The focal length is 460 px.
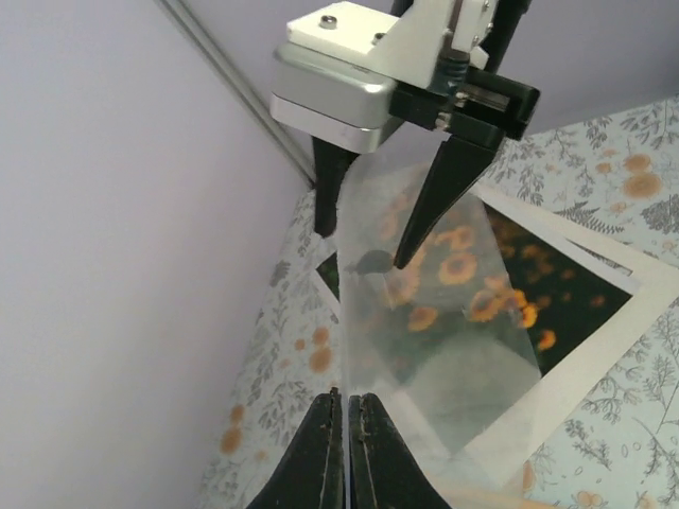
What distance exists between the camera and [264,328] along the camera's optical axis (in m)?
0.786

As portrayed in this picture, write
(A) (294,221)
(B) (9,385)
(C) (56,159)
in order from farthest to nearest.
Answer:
(A) (294,221)
(C) (56,159)
(B) (9,385)

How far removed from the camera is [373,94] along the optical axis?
14.1 centimetres

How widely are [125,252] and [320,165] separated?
48.4 cm

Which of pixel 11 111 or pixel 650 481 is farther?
pixel 11 111

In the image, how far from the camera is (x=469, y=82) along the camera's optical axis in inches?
7.13

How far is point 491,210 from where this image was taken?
67.5 centimetres

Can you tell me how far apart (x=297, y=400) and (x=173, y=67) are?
551 millimetres

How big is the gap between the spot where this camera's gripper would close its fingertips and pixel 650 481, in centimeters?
44.6

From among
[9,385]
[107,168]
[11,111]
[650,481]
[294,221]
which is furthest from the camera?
[294,221]

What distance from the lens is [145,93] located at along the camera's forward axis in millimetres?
676

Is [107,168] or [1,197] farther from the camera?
[107,168]

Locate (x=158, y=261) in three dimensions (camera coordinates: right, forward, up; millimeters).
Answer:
(-260, 659, -10)

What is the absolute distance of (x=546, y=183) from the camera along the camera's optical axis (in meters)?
0.651

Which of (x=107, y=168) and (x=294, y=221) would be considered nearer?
(x=107, y=168)

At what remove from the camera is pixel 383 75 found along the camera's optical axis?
0.468ft

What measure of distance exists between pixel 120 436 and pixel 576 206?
0.662 metres

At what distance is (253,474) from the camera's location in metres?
0.627

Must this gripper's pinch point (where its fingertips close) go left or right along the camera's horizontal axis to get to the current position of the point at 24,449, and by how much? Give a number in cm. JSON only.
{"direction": "left", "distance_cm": 34.0}

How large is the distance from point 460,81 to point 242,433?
63.0 cm

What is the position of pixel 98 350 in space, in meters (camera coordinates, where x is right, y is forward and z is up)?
(-0.301, 0.569, -0.120)

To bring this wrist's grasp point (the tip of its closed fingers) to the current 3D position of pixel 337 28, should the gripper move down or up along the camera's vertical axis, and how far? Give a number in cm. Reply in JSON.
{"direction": "up", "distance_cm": 10.8}

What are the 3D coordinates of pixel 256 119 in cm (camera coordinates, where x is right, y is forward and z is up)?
(-15.9, 87.3, 25.8)

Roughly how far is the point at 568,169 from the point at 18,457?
76.2 centimetres

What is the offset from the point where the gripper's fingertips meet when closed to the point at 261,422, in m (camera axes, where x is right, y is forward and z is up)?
(-0.116, 0.576, -0.212)

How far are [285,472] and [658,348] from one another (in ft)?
1.712

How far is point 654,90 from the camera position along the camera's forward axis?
678mm
